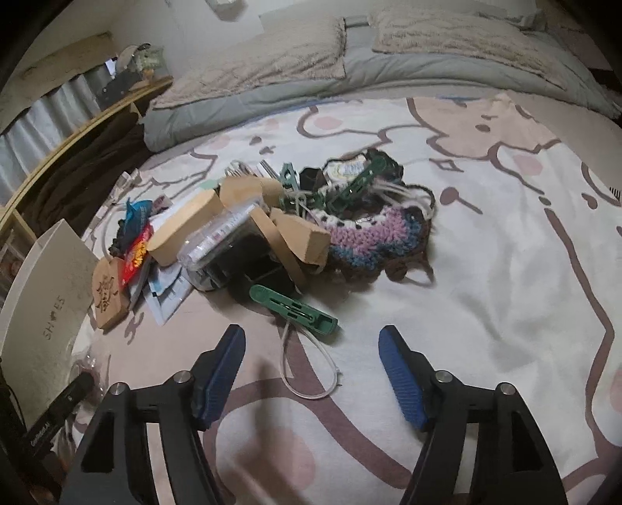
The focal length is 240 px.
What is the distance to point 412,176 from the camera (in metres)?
0.19

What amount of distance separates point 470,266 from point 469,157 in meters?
0.15

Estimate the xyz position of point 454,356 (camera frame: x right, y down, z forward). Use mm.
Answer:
(71, 44, 99)

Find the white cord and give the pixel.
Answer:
[307, 369]

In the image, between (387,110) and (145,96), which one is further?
(145,96)

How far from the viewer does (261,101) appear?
573 millimetres

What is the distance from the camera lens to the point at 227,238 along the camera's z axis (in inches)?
5.82

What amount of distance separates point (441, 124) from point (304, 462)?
1.276 ft

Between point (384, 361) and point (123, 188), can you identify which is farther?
point (123, 188)

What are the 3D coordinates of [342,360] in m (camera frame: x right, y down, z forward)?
(0.015, 0.048, 0.118)

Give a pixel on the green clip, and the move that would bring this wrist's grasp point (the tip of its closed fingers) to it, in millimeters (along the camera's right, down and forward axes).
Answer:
[294, 309], offset (-11, -14, 0)

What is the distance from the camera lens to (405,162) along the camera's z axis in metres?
0.21

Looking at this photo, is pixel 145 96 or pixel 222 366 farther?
pixel 145 96

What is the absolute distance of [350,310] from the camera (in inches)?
5.38

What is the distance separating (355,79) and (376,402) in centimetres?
72.5

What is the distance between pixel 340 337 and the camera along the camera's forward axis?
127mm

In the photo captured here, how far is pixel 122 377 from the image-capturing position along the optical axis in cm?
14.6

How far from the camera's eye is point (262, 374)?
12.4 cm

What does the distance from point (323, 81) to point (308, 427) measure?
73.1 centimetres
